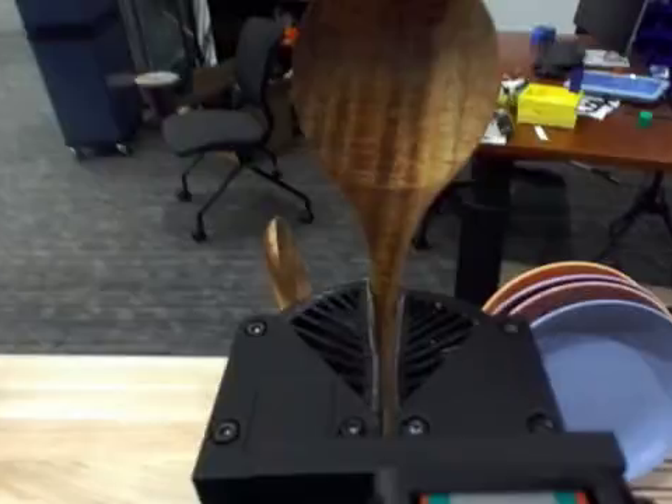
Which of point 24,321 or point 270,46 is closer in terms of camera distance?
point 24,321

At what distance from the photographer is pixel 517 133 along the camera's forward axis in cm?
140.9

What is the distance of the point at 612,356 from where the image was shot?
15.85 inches

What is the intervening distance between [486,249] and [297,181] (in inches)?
61.81

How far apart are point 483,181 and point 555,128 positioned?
0.826ft

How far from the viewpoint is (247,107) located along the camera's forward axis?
2773mm

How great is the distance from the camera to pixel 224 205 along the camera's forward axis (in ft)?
8.990

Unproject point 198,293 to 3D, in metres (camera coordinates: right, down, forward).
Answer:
(-0.558, 0.168, 2.146)

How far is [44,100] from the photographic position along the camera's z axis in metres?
4.283

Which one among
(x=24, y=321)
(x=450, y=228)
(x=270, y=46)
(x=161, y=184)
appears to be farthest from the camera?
(x=161, y=184)

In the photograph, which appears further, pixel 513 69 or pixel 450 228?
pixel 450 228

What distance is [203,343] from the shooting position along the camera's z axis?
6.222 ft

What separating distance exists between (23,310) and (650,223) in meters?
2.794

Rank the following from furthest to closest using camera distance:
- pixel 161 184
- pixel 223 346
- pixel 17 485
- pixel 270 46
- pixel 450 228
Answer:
1. pixel 161 184
2. pixel 450 228
3. pixel 270 46
4. pixel 223 346
5. pixel 17 485

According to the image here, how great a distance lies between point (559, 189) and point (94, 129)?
274.3 centimetres

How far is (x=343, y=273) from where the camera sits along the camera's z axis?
2218 mm

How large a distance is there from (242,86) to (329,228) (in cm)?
78.4

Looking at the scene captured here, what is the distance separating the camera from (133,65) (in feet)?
12.057

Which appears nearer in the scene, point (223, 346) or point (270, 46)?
point (223, 346)

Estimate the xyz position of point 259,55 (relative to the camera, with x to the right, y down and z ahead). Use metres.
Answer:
(-0.335, -0.872, 2.290)

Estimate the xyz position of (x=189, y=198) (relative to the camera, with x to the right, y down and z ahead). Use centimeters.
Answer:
(-77.5, -28.9, 280.2)

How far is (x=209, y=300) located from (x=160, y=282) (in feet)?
0.854

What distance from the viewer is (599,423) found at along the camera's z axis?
42.2cm
